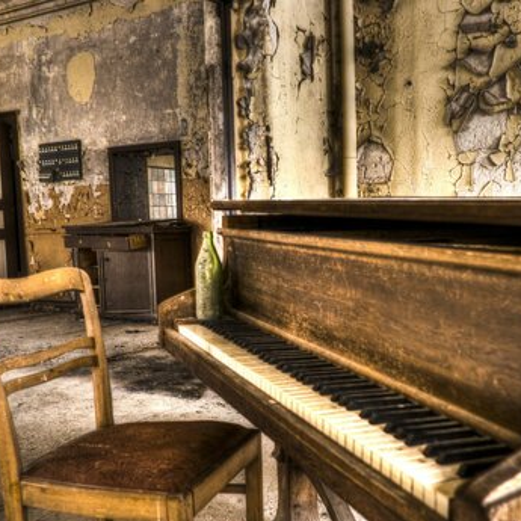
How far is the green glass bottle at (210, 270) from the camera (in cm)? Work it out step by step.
Opposite edges: (207, 230), (210, 320)
Actual size ≈ 34.2 cm
Apparent size = √((210 − 207)² + (320 − 230)²) = 90 px
Focal length ≈ 640 px
Distance from the camera = focal length × actual size / apparent size = 640 × 34.2 / 90 = 243.2 cm
